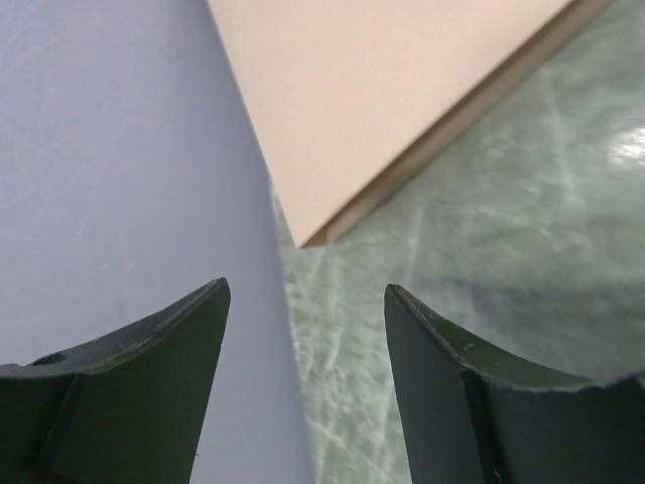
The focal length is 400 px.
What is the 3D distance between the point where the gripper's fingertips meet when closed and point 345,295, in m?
0.08

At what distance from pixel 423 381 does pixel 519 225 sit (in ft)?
0.23

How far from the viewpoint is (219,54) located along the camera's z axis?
0.30 metres

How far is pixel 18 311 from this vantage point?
0.746ft

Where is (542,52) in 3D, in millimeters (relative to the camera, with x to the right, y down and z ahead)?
(68, -59, 120)

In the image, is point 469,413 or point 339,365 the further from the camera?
point 339,365

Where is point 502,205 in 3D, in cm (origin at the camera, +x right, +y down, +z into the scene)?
(6.4, -1.4, 14.0)

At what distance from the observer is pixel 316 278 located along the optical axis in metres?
0.24

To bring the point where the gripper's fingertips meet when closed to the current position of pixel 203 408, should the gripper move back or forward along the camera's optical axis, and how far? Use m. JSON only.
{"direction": "back", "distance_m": 0.027}

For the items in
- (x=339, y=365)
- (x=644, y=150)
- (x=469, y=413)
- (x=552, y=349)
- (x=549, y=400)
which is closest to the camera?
(x=549, y=400)

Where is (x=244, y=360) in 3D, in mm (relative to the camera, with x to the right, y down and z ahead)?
(-57, 85, 290)

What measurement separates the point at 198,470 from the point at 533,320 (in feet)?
0.82

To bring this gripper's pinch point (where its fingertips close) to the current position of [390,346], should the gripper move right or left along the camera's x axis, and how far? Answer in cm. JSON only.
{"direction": "right", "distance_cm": 3.0}

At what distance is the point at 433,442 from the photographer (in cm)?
8.7

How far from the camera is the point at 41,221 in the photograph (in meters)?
0.24

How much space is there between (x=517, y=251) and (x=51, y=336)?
0.841ft

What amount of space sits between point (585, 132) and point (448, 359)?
0.278ft

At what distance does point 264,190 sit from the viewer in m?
0.31

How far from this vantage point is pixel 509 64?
0.397ft

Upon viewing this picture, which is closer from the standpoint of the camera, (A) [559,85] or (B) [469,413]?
(B) [469,413]

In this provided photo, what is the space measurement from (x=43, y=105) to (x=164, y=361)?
0.23 m

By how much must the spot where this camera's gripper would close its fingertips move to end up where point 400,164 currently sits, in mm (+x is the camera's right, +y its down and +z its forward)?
(38, -50, 10)

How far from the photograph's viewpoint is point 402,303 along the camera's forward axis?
121mm

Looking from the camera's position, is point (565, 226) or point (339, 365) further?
point (339, 365)

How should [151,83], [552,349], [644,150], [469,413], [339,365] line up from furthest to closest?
[151,83]
[339,365]
[552,349]
[644,150]
[469,413]

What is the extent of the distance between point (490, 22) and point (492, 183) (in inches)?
2.03

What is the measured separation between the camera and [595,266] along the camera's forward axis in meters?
0.12
